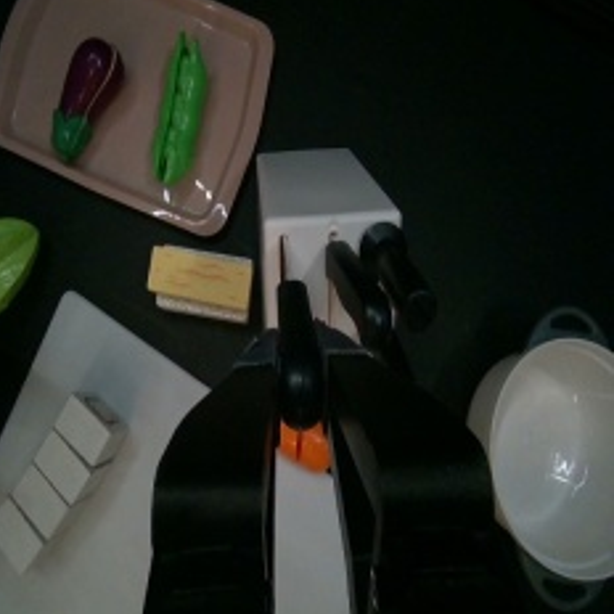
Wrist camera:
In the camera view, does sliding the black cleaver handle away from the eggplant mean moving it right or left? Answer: right
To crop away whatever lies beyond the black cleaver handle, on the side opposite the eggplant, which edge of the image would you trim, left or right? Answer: right
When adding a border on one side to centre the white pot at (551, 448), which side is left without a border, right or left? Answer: left
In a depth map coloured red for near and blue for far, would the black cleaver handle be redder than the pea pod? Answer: yes
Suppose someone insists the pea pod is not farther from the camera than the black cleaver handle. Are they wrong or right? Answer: wrong
